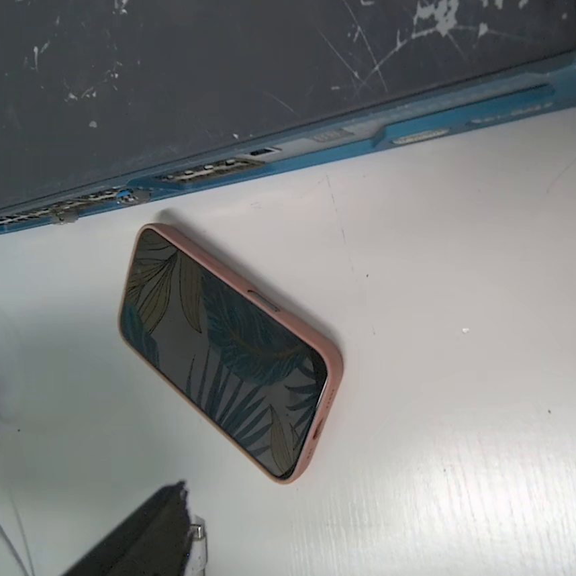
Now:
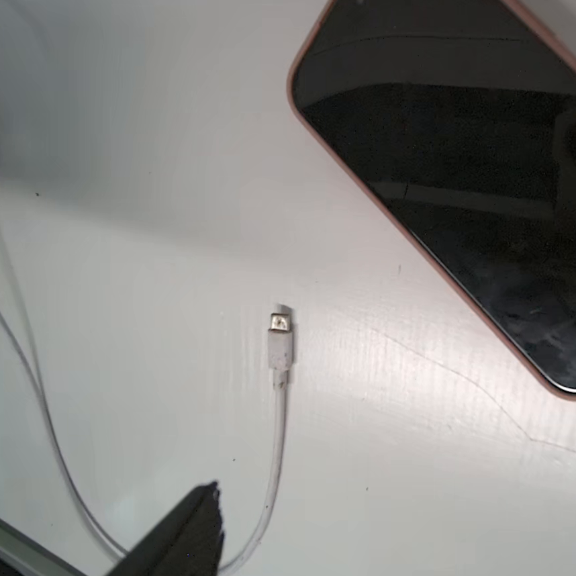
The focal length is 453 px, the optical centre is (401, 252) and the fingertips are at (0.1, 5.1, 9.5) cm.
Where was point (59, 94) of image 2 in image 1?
[26, 361]
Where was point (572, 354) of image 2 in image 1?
[279, 450]
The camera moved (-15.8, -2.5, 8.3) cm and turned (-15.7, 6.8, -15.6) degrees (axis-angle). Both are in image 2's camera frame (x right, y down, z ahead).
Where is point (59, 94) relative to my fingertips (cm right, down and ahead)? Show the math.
In image 1: (26, 361)
Lens distortion: small
With the camera's turn undone = (26, 361) rotated by (15.7, -6.8, 15.6) degrees = (-76, 117)
Parallax in x = -76 - 59 = -135 px
Pixels from centre = -76 - 401 = -477 px
Depth = (focal length · move right - pixels from centre · move ahead) / parallax = (453 · (-15.8) - (-477) · 8.3) / (-135) = (-7157.4 - (-3959.1)) / (-135) = -3198.3 / (-135) = 23.7 cm
Right of the camera ≈ -18.0 cm
Down from the camera ≈ -7.7 cm
From the fingertips = (right, down, depth) - fingertips = (-18.0, -7.7, 23.7) - (0.1, 5.1, 9.5) = (-18.1, -12.8, 14.2) cm
Is that point where the fingertips would close? no
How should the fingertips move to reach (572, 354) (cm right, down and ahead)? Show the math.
In image 1: (279, 450)
Lens distortion: small
With the camera's turn undone = (279, 450) rotated by (15.7, -6.8, 15.6) degrees = (198, 276)
Parallax in x = 198 - 572 = -374 px
Pixels from centre = 198 - 401 = -203 px
Depth = (focal length · move right - pixels from centre · move ahead) / parallax = (453 · (-15.8) - (-203) · 8.3) / (-374) = (-7157.4 - (-1684.9)) / (-374) = -5472.5 / (-374) = 14.6 cm
Right of the camera ≈ 5.6 cm
Down from the camera ≈ 3.1 cm
From the fingertips = (right, down, depth) - fingertips = (5.6, 3.1, 14.6) - (0.1, 5.1, 9.5) = (5.5, -2.0, 5.1) cm
Is that point where the fingertips would close? no
